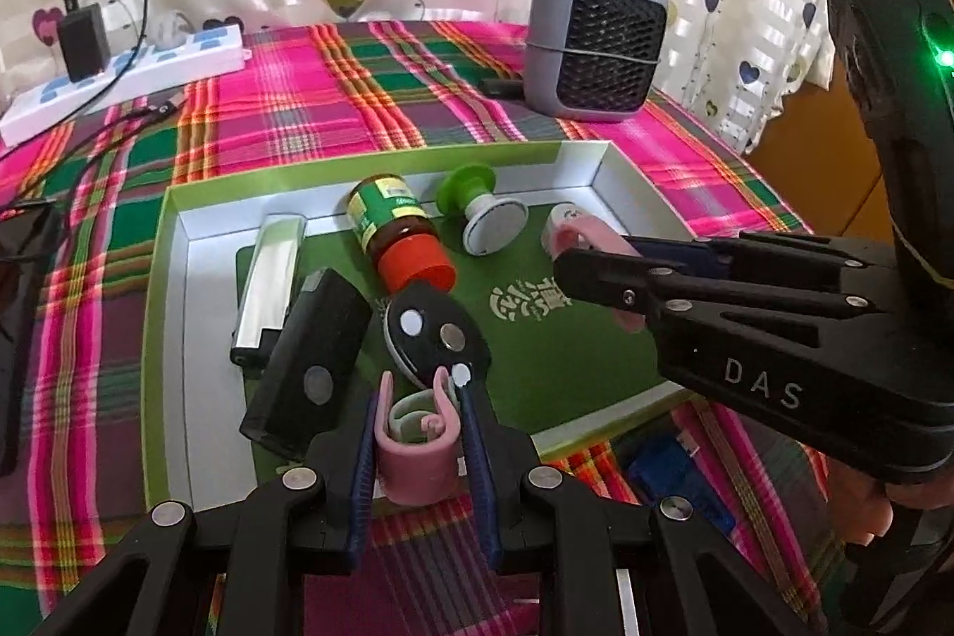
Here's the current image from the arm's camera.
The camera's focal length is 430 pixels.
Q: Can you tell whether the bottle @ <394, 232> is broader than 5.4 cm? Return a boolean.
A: False
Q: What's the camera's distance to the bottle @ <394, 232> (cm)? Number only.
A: 16.8
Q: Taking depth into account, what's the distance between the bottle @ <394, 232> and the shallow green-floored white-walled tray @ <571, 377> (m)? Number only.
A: 0.092
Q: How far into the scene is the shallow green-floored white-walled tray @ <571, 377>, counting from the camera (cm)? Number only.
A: 16.7
